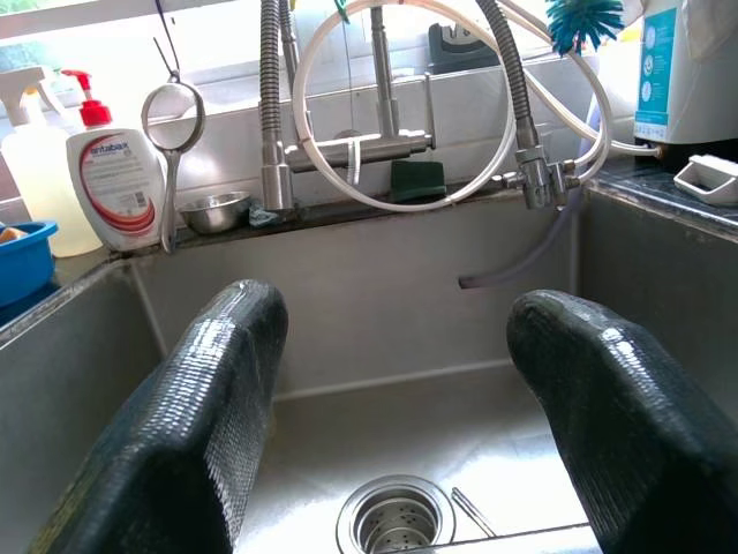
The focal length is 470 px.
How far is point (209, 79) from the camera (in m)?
0.590
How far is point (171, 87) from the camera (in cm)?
51.0
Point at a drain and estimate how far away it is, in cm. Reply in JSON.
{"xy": [398, 513], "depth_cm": 42.9}
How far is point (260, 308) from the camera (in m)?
0.087
